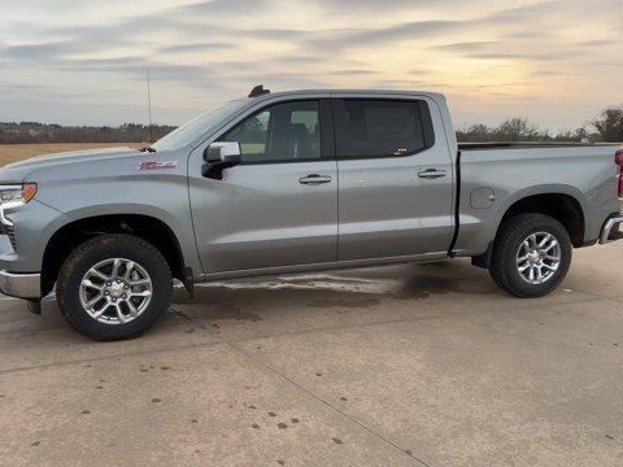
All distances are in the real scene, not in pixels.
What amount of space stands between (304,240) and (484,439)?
240cm

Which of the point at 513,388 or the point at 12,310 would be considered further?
the point at 12,310

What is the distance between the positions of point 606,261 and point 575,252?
2.07 ft

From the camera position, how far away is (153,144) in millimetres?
5802

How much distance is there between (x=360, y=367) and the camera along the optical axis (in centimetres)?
446

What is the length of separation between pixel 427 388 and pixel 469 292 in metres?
2.61

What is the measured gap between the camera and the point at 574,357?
468 centimetres

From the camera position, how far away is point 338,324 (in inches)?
215

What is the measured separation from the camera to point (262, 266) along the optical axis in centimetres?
538

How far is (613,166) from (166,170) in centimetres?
428

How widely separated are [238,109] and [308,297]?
2031mm

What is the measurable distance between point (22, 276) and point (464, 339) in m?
3.32

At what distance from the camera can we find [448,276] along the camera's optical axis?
23.8ft

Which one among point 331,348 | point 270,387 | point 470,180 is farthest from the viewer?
point 470,180

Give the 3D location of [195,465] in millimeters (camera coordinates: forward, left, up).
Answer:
(3168, 564, -1124)

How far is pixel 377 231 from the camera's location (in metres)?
5.61

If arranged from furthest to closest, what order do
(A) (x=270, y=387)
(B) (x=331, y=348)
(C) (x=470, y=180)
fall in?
(C) (x=470, y=180), (B) (x=331, y=348), (A) (x=270, y=387)

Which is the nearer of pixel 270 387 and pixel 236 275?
pixel 270 387

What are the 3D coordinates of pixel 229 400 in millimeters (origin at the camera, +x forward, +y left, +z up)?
(3922, 495, -1001)

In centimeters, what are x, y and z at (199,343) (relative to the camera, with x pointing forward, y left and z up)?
(497, 86, -84)

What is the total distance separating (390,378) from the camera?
428 cm

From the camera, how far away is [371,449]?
3327 millimetres

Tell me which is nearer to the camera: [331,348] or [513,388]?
[513,388]
